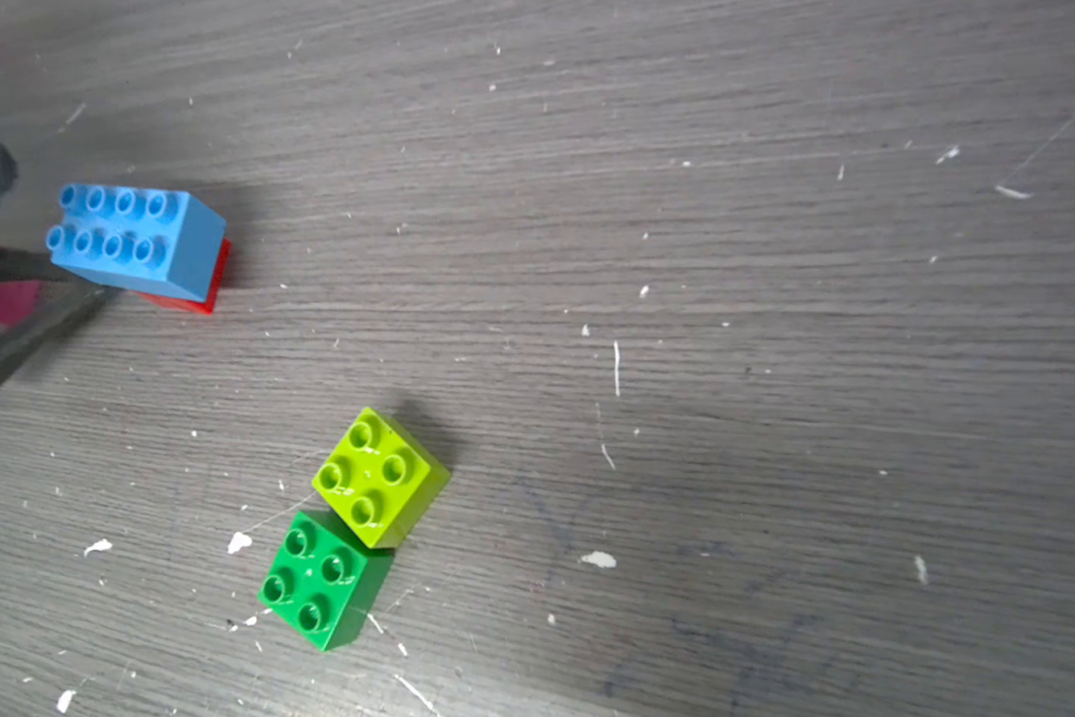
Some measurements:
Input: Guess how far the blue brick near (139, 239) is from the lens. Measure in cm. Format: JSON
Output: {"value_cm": 19.4}
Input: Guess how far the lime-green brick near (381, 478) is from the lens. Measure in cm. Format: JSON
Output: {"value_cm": 16.9}
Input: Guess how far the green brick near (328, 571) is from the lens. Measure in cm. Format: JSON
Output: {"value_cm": 17.4}
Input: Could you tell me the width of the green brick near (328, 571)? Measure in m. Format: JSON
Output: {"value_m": 0.036}
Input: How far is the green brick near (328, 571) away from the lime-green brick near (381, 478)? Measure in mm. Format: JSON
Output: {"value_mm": 34}
